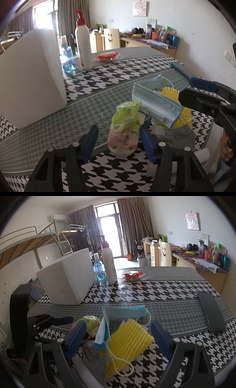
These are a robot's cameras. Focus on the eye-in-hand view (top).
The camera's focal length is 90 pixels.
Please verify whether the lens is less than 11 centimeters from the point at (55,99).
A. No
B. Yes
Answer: A
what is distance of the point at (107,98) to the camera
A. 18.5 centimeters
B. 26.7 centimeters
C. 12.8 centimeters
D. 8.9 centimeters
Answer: A
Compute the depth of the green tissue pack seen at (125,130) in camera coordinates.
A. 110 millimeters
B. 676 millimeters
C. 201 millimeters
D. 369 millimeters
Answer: A
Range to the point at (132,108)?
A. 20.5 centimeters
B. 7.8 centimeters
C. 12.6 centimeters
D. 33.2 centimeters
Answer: C
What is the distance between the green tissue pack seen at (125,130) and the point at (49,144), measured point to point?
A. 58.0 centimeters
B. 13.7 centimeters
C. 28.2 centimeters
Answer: B
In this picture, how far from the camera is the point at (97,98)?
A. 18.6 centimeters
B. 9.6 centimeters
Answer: A
